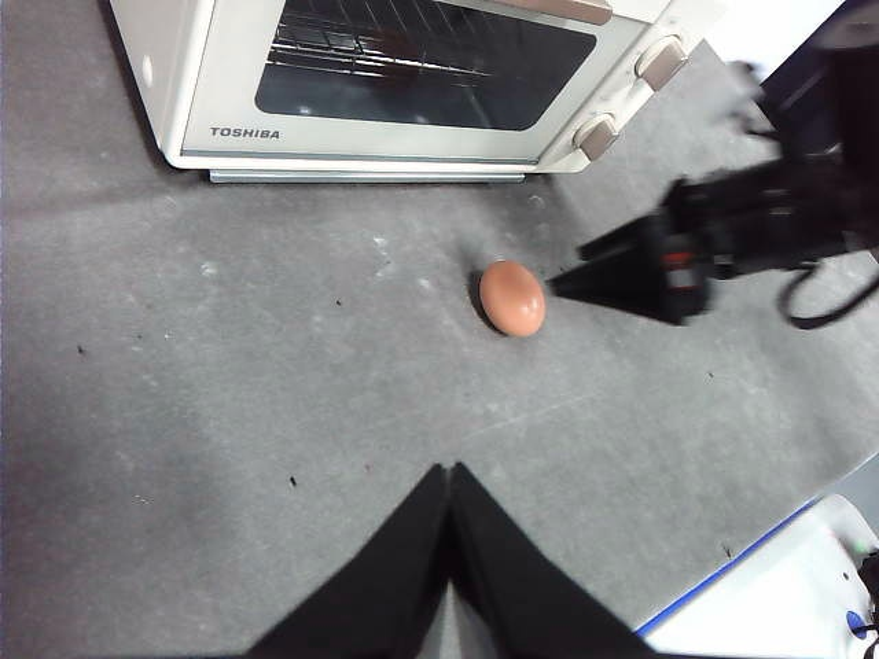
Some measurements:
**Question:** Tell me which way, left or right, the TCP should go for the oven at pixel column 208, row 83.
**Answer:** Left.

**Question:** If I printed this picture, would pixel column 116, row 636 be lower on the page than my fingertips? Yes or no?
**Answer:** Yes.

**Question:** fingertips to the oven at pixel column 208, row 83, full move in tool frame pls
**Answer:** The gripper should go 12.6 centimeters left, 7.7 centimeters up and 24.4 centimeters forward.

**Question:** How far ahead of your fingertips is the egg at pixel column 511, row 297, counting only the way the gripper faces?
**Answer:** The egg at pixel column 511, row 297 is 32.5 centimeters ahead.

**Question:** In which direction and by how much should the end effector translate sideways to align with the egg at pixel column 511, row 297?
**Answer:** That's 4.4 centimeters right.

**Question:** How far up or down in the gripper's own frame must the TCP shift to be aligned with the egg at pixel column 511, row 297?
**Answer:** For the arm to point straight at the egg at pixel column 511, row 297, its up/down shift in the gripper's frame is 6.4 centimeters down.

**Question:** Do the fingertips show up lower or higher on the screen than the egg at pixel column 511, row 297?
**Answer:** The fingertips are lower in the image.

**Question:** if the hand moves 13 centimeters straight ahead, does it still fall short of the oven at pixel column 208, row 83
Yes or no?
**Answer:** yes

